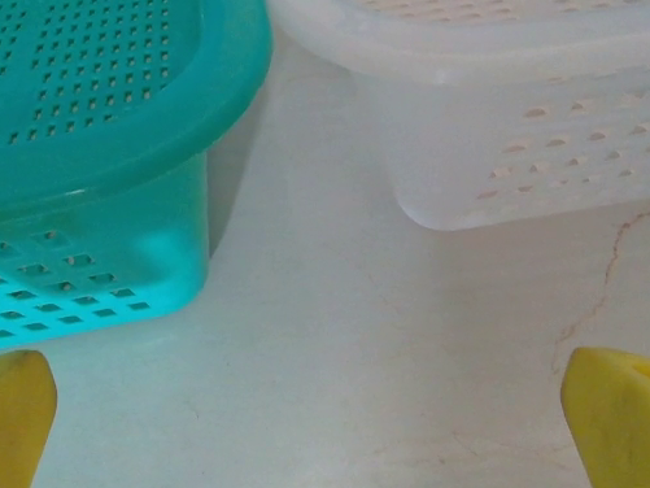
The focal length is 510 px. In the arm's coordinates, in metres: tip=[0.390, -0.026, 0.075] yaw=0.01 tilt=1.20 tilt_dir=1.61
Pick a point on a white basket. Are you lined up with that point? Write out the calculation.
White basket: at (552, 92)
Going straight down, the gripper lands at: (326, 467)
Error right in the picture ~ 0.054 m
Error up in the picture ~ 0.047 m
Picture right, in the arm's axes = (cos(yaw), sin(yaw)) = (cos(0.01), sin(0.01)) = (1.000, 0.010)
Picture up, in the arm's axes = (-sin(yaw), cos(yaw)) = (-0.010, 1.000)
Move = error right * picture right + error up * picture up = 0.054 * (1.000, 0.010) + 0.047 * (-0.010, 1.000) = (0.054, 0.048) m
New position = tip + move = (0.390, -0.026) + (0.054, 0.048) = (0.444, 0.022) m
Length of the move = sqrt(0.054**2 + 0.048**2) = 0.072 m
Lined up (within 0.02 m)? 0.072 >= 0.02, so no
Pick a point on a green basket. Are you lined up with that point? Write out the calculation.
Green basket: at (77, 38)
Going straight down, the gripper lands at: (326, 467)
Error right in the picture ~ -0.130 m
Error up in the picture ~ 0.217 m
Picture right, in the arm's axes = (cos(yaw), sin(yaw)) = (cos(0.01), sin(0.01)) = (1.000, 0.010)
Picture up, in the arm's axes = (-sin(yaw), cos(yaw)) = (-0.010, 1.000)
Move = error right * picture right + error up * picture up = -0.130 * (1.000, 0.010) + 0.217 * (-0.010, 1.000) = (-0.132, 0.216) m
New position = tip + move = (0.390, -0.026) + (-0.132, 0.216) = (0.258, 0.190) m
Length of the move = sqrt((-0.132)**2 + 0.216**2) = 0.253 m
Lined up (within 0.02 m)? 0.253 >= 0.02, so no
